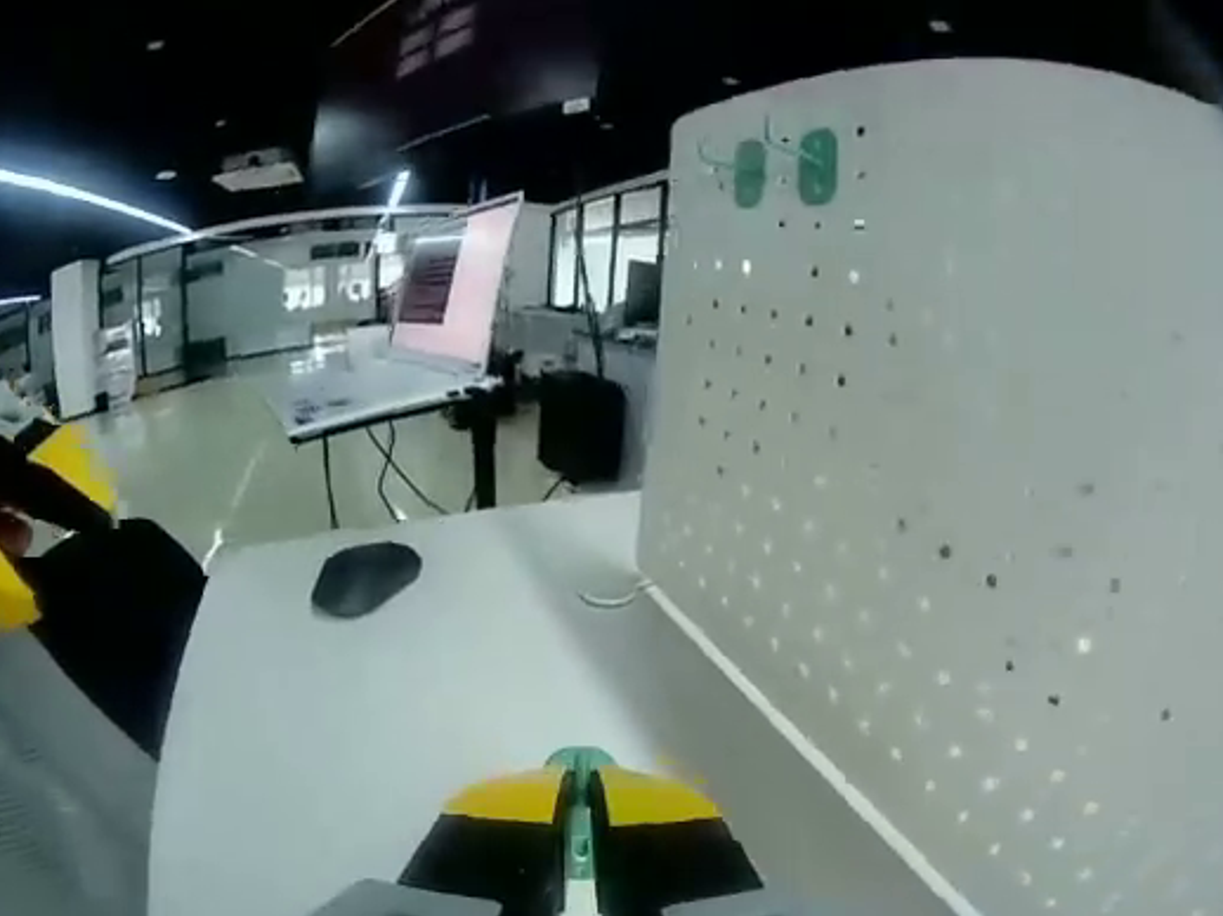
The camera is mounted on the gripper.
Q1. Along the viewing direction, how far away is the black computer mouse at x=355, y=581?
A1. 37.2 centimetres.

